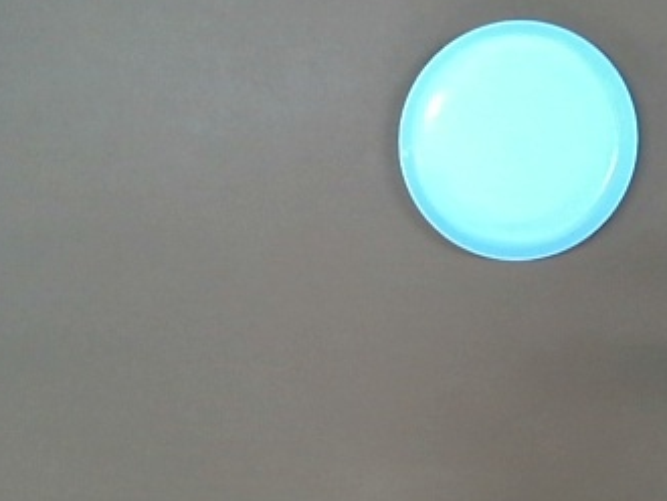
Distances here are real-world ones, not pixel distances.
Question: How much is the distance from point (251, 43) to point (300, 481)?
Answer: 14.8 in

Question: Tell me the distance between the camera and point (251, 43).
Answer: 25.6 in

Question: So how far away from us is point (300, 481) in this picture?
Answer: 27.3 in

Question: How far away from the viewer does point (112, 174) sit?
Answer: 27.1 in

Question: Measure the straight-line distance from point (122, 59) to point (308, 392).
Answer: 12.5 in

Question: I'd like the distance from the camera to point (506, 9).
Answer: 23.8 in

